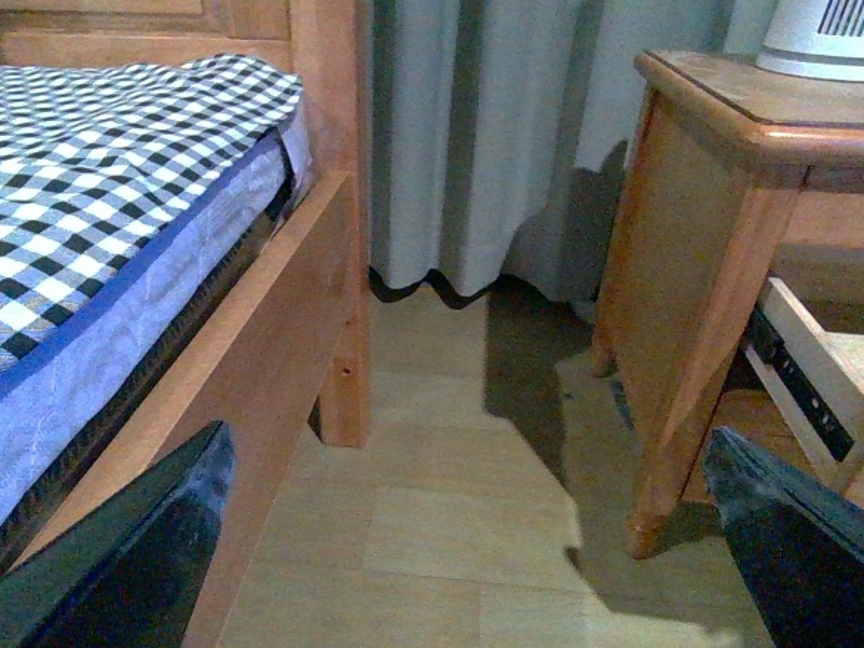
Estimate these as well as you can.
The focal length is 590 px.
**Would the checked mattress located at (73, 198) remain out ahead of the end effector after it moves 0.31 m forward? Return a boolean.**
False

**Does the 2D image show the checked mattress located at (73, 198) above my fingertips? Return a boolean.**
True.

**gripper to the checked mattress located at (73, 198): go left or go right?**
Left, as far as I can tell.

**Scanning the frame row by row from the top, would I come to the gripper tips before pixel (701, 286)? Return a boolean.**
False.

